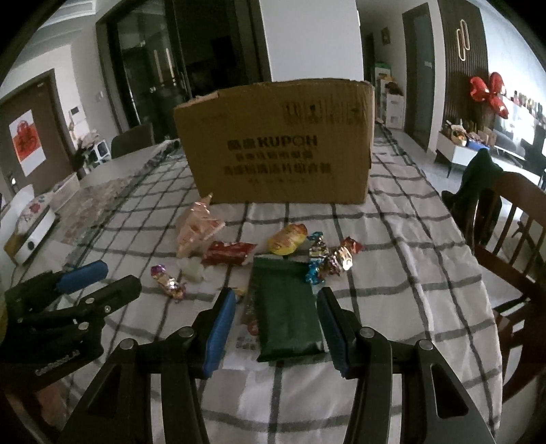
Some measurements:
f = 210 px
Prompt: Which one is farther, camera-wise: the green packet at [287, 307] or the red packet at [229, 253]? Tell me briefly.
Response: It's the red packet.

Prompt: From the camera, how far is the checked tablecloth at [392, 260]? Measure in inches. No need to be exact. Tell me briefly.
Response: 7 inches from the camera.

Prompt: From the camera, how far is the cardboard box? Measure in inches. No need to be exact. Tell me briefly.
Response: Roughly 8 inches from the viewpoint.

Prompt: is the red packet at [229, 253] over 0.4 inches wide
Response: yes

